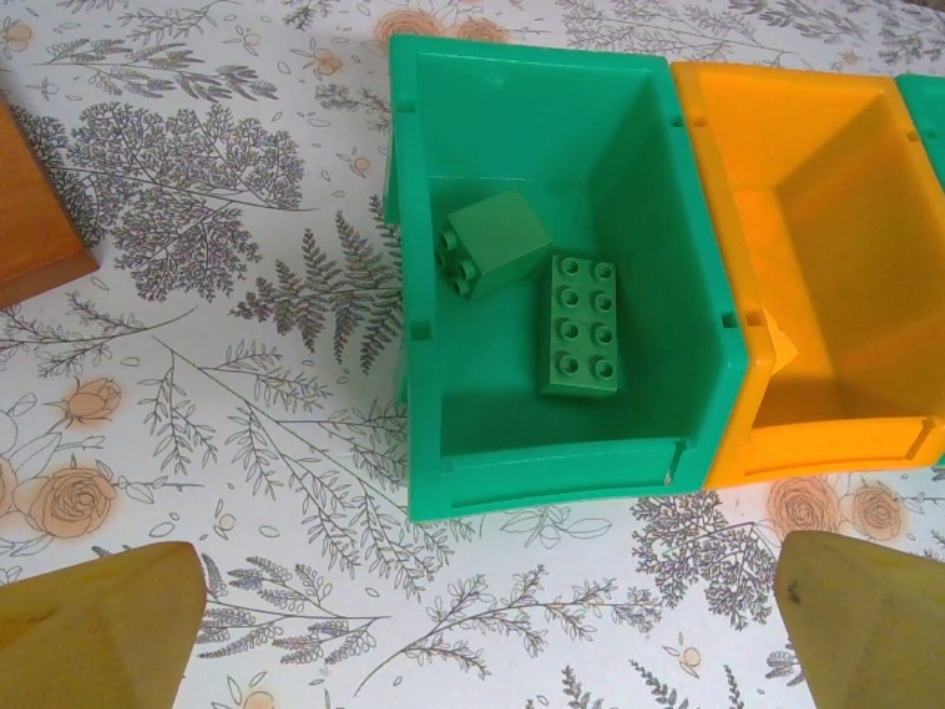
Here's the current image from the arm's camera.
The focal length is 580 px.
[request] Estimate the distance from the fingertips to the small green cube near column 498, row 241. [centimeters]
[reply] The distance from the fingertips to the small green cube near column 498, row 241 is 18.1cm.
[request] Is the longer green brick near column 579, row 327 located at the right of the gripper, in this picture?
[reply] yes
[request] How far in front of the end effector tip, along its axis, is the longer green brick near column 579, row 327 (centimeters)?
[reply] Ignoring sideways offset, the longer green brick near column 579, row 327 is ahead of the fingertips along the tool axis by 17.1cm.
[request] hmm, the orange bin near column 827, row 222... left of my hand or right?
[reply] From the hand's current position, the orange bin near column 827, row 222 is to the right.
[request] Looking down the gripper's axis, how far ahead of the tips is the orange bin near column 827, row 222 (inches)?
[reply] Along where the gripper points, the separation between its tips and the orange bin near column 827, row 222 is 9.4in.
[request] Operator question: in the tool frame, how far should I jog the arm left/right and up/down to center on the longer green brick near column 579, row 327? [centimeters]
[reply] The sideways and vertical offset from the gripper's axis to the longer green brick near column 579, row 327 is 4.4cm to the right and 3.0cm down.
